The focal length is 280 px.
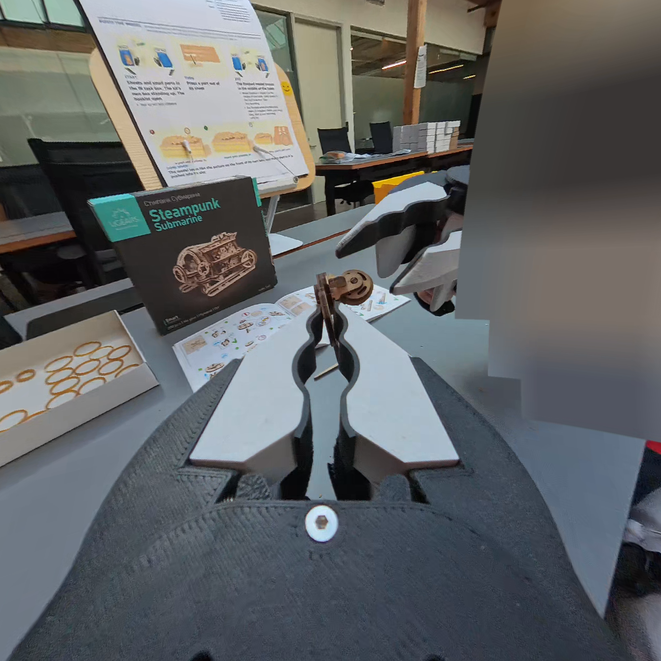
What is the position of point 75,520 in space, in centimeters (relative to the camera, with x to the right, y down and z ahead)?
(-18.3, 13.6, 19.9)

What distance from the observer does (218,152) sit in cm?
49.6

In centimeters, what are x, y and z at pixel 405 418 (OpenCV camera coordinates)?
(2.0, 2.4, 7.4)

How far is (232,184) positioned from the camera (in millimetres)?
374

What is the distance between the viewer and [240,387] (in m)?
0.085

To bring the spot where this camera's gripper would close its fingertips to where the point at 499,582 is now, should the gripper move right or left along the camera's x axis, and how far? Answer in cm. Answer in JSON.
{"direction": "right", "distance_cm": 2.7}

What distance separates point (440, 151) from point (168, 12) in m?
3.271

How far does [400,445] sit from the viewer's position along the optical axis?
0.067m

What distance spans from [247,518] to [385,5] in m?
7.231

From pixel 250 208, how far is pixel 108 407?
0.304m

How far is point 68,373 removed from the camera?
337mm

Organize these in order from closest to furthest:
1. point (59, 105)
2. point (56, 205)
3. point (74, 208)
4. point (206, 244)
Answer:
point (206, 244)
point (74, 208)
point (56, 205)
point (59, 105)

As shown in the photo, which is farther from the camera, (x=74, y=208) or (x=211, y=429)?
(x=74, y=208)

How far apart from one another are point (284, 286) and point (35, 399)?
0.342 metres

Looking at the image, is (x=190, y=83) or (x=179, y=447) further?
(x=190, y=83)

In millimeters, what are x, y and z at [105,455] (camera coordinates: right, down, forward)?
(-196, 109, 241)

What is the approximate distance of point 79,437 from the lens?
0.851ft

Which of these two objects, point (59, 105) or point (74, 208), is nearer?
point (74, 208)

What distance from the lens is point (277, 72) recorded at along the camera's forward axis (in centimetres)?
54.7

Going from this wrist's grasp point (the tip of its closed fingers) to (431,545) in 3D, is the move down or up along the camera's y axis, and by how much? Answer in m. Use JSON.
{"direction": "down", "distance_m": 0.051}

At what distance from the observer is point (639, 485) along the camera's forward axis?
0.262 m

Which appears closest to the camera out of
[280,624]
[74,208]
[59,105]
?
[280,624]

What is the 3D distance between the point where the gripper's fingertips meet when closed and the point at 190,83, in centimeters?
55.5

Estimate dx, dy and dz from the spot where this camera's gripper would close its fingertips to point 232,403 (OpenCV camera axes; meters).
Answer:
(-0.027, 0.035, -0.074)

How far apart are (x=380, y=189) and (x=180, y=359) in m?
0.604

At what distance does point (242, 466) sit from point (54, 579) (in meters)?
0.222

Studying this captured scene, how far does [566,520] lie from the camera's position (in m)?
0.173
